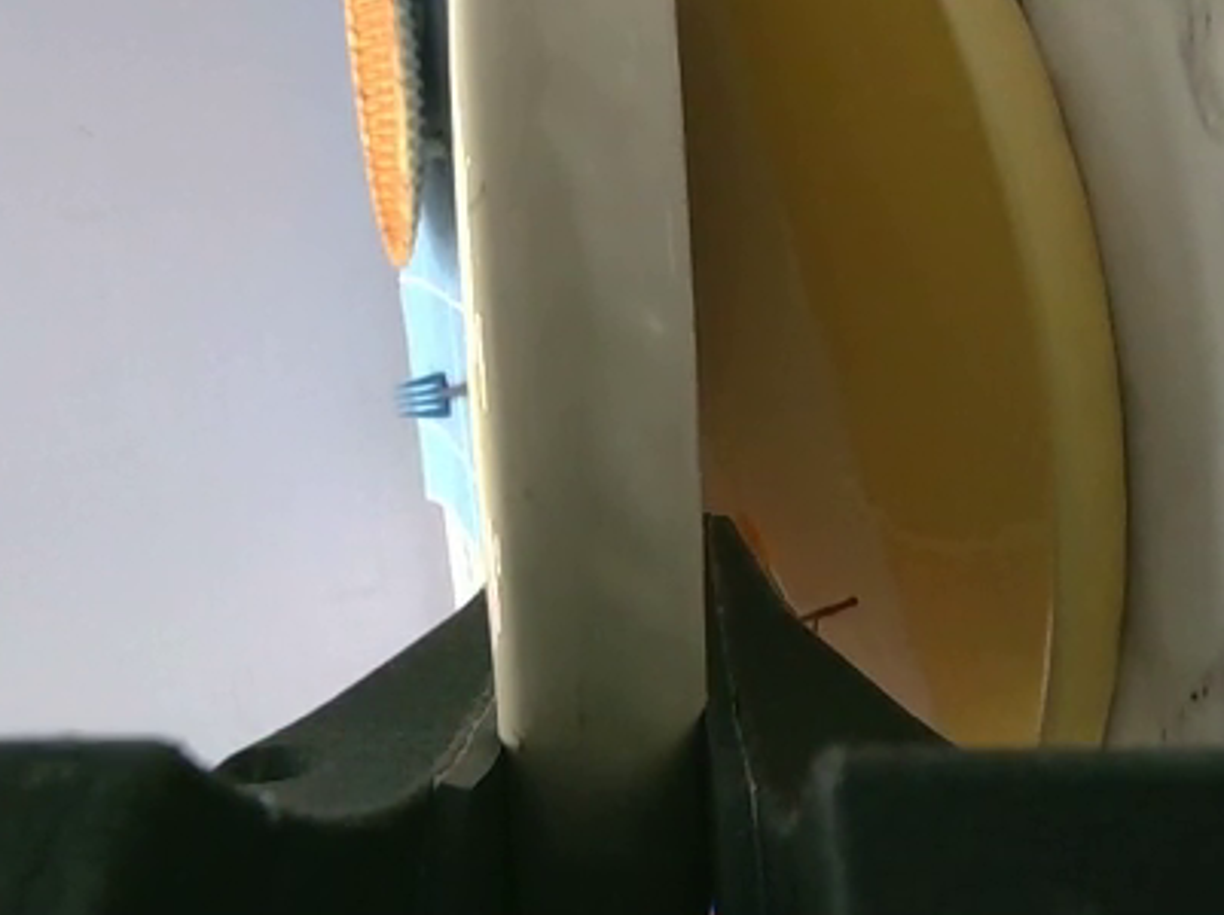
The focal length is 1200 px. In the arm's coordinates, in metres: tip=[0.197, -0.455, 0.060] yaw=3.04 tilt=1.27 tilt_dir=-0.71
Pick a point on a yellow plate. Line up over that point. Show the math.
Yellow plate: at (901, 300)
Going straight down, the gripper lands at: (896, 500)
Error right in the image ≈ 0.003 m
Error up in the image ≈ 0.028 m
Image right, in the arm's axes = (cos(yaw), sin(yaw)) = (cos(3.04), sin(3.04)) = (-0.995, 0.101)
Image up, in the arm's axes = (-sin(yaw), cos(yaw)) = (-0.101, -0.995)
Move = error right × image right + error up × image up = 0.003 × (-0.995, 0.101) + 0.028 × (-0.101, -0.995) = (-0.006, -0.028) m
New position = tip + move = (0.197, -0.455) + (-0.006, -0.028) = (0.191, -0.483) m
Distance to move = √((-0.006)² + (-0.028)²) = 0.029 m
Already lined up (within 0.02 m)? 0.029 ≥ 0.02, so no
